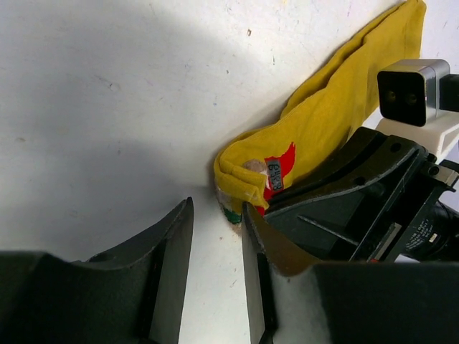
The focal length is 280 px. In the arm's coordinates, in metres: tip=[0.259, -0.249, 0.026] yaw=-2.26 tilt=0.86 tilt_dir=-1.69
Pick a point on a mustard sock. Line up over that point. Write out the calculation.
Mustard sock: at (323, 115)
Going straight down, the gripper lands at: (197, 195)
Offset right in the image ≈ 0.095 m
Offset up in the image ≈ 0.034 m
Image right, in the arm's axes = (cos(yaw), sin(yaw)) = (cos(-2.26), sin(-2.26)) = (-0.636, -0.772)
Image up, in the arm's axes = (-sin(yaw), cos(yaw)) = (0.772, -0.636)
Move = offset right × image right + offset up × image up = 0.095 × (-0.636, -0.772) + 0.034 × (0.772, -0.636) = (-0.034, -0.095) m
Target = tip + move = (0.259, -0.249) + (-0.034, -0.095) = (0.225, -0.344) m
Length of the move = √((-0.034)² + (-0.095)²) = 0.101 m
Lined up before the move (within 0.02 m)? 0.101 ≥ 0.02, so no
